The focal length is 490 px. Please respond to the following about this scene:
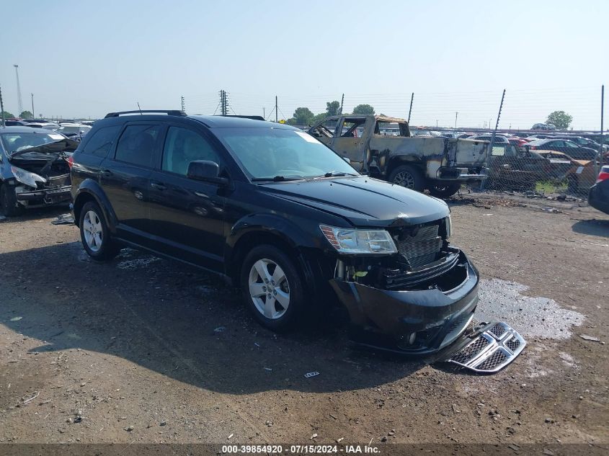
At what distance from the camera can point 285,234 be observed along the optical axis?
4027mm

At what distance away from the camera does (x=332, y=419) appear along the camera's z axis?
314cm

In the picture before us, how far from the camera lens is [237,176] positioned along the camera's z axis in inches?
180

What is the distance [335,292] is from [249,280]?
98 centimetres

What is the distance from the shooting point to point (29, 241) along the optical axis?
757cm

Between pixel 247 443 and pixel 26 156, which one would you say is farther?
pixel 26 156

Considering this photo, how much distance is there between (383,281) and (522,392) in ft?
4.07

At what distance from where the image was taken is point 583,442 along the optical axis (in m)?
2.96

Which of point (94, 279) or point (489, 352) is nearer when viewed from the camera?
point (489, 352)

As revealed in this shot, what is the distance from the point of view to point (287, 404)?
3.31 metres

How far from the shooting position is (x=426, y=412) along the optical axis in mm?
3234

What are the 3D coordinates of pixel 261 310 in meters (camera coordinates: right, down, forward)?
(-0.38, 0.73, 4.39)

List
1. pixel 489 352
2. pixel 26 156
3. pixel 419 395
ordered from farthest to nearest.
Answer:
1. pixel 26 156
2. pixel 489 352
3. pixel 419 395

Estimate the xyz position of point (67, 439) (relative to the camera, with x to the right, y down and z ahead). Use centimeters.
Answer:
(-139, 124, 290)

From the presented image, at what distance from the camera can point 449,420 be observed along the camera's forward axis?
3.15 meters

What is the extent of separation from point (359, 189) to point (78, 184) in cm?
400

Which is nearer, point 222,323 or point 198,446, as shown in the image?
point 198,446

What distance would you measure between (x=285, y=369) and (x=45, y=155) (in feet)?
26.8

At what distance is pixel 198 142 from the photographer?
16.4ft

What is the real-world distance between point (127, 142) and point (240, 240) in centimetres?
234

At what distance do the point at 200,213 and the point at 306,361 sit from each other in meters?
1.82

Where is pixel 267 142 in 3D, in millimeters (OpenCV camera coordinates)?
(-391, -896, 5168)

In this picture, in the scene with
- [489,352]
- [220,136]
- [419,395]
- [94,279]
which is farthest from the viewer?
[94,279]
